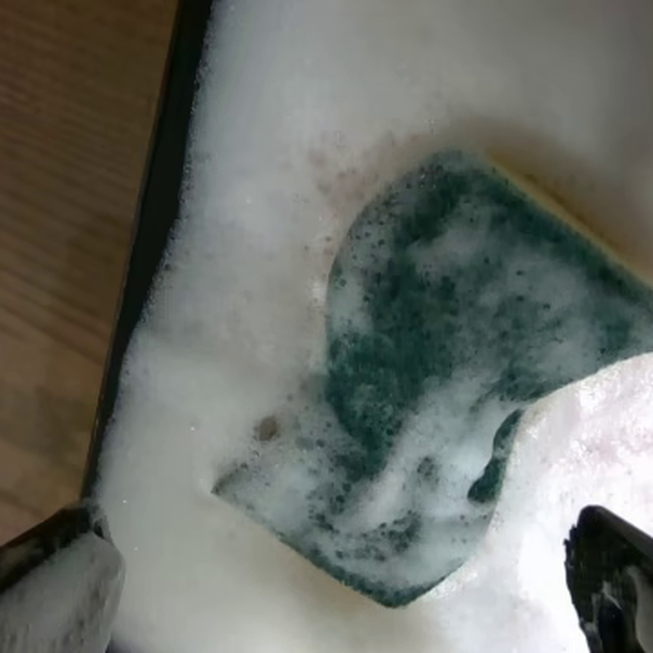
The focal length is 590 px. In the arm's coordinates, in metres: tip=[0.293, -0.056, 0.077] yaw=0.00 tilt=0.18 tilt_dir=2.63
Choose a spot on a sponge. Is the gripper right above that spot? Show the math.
Sponge: at (479, 363)
Going straight down, the gripper lands at: (378, 346)
Offset right in the picture: about 0.028 m
Offset up in the picture: about -0.002 m
Picture right, in the arm's axes = (cos(yaw), sin(yaw)) = (cos(0.00), sin(0.00)) = (1.000, 0.000)
Picture up, in the arm's axes = (-sin(yaw), cos(yaw)) = (0.000, 1.000)
Move = offset right * picture right + offset up * picture up = 0.028 * (1.000, 0.000) + (-0.002) * (0.000, 1.000) = (0.028, -0.002) m
Target = tip + move = (0.293, -0.056) + (0.028, -0.002) = (0.321, -0.058) m
Distance to move = sqrt(0.028^2 + (-0.002)^2) = 0.028 m
Lined up (within 0.02 m)? 0.028 >= 0.02, so no
